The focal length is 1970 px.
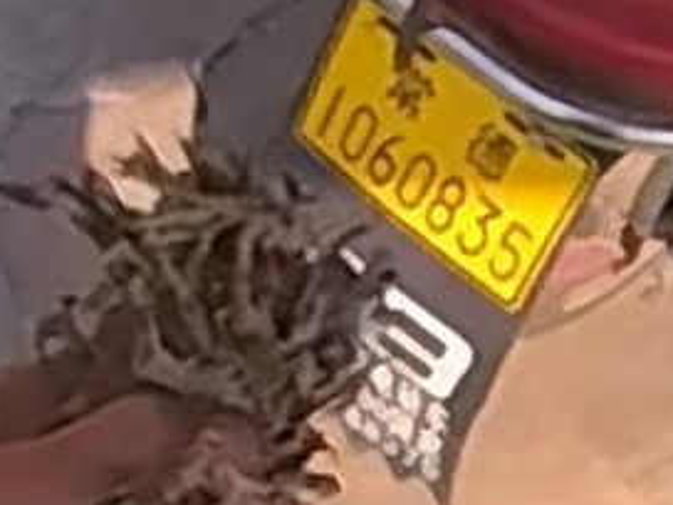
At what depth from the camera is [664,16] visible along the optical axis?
1.101m

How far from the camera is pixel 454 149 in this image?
47.99 inches

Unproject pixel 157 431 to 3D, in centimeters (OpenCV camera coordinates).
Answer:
(-4.1, 4.1, 45.3)

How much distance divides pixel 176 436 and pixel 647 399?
1.149 metres

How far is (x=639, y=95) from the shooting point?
1.136 meters

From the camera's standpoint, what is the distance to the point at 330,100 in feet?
4.147

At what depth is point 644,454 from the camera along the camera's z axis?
5.059ft

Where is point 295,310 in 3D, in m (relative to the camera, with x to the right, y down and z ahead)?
(-0.010, 0.014, 0.484)

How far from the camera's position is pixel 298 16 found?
1.684 m

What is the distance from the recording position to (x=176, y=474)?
44.2 cm

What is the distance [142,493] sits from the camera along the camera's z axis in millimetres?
440

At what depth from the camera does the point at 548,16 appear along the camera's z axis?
43.61 inches

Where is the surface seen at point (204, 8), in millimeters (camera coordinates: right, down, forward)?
(-114, -209, 1698)

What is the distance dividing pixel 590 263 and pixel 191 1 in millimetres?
423
